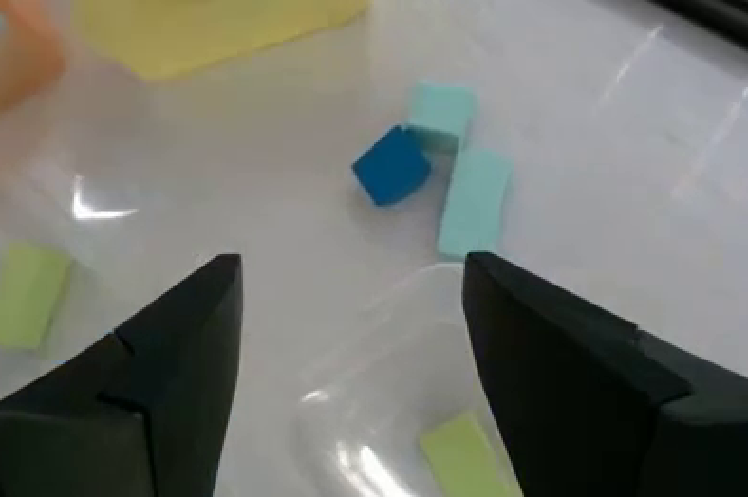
In the photo, is the dark blue block at 392,167 further right or further left than the yellow-green block at 29,291? Right.
Using the yellow-green block at 29,291 as the anchor, say whether the light teal block at 471,224 is right or left of it in the image. Right.
Considering only width, is the dark blue block at 392,167 too wide to pass between fingers opened to 2 in? Yes or no? No.
Is the width of the light teal block at 471,224 smaller than 0.7 in? Yes or no? No.
In image coordinates, must the dark blue block at 392,167 move up or down to reach the yellow-green block at 29,291? Down.
